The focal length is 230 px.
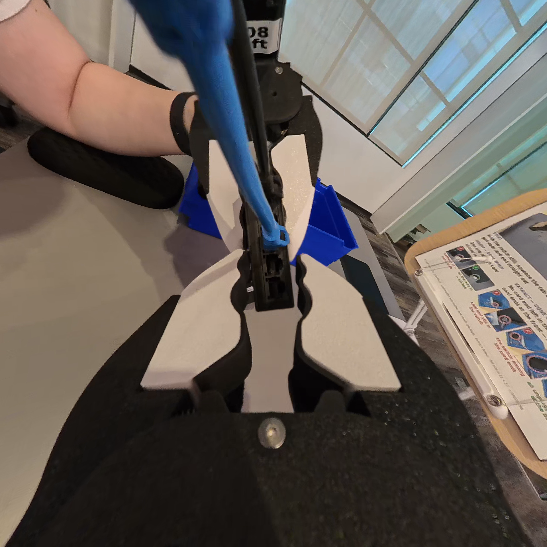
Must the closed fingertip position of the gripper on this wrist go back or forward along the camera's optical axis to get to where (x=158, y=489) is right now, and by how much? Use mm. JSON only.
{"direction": "back", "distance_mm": 102}

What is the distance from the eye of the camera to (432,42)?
219.9 cm

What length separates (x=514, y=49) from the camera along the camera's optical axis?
2266 mm

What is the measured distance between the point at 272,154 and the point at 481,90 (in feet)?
12.08

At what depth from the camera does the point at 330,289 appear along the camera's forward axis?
9.7 centimetres

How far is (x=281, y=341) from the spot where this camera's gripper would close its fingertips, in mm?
214

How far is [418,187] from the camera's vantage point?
301.6 centimetres

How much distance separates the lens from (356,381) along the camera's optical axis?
0.06 m

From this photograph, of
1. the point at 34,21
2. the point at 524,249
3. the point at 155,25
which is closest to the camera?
the point at 155,25

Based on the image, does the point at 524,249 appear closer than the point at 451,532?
No

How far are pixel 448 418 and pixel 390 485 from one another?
0.082 feet

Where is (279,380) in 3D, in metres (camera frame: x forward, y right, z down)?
(0.290, 0.008, 0.136)

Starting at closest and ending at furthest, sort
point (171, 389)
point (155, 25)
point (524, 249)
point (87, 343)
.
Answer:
point (155, 25) → point (171, 389) → point (87, 343) → point (524, 249)

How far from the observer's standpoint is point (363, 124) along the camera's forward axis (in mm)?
2687

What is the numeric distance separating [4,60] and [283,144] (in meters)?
0.33

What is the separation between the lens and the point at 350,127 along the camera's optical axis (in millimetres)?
2646

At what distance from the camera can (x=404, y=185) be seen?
3210 mm

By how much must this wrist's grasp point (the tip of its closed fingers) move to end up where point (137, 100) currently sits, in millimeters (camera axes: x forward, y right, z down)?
(134, -163, -198)

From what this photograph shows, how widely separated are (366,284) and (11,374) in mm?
581

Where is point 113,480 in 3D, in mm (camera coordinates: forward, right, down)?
(42, -29, 38)

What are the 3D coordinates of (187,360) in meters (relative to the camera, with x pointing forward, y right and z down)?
(0.067, -0.025, 0.025)

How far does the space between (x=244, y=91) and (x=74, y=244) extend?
28.1 cm

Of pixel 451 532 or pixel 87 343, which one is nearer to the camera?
pixel 451 532

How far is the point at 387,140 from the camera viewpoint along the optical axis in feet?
9.31

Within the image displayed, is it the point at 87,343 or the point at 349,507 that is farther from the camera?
the point at 87,343

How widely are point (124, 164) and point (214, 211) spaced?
0.912 feet

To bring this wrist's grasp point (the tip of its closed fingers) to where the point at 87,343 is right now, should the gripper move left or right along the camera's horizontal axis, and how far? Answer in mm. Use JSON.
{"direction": "left", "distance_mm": 170}
